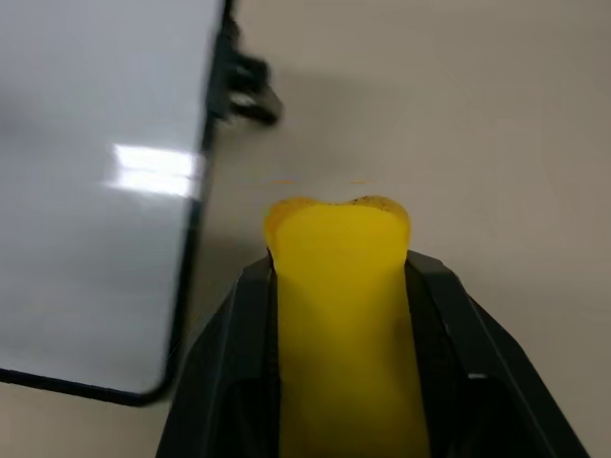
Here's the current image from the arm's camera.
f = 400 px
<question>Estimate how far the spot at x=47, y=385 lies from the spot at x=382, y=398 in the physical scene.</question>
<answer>12.8cm</answer>
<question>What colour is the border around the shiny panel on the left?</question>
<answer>The border around the panel is black.</answer>
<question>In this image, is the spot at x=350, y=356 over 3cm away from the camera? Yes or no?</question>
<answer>Yes</answer>
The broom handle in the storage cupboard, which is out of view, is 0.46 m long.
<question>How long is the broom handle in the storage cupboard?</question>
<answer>The broom handle is 0.46 m long.</answer>
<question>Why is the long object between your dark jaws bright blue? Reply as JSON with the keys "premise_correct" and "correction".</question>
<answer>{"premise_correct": false, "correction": "The long object between the dark jaws is yellow, not blue."}</answer>
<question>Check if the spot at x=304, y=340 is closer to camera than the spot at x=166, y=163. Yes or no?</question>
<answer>Yes</answer>
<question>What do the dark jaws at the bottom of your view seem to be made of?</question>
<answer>Probably hard plastic or metal</answer>
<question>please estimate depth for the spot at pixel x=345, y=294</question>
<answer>8.3cm</answer>
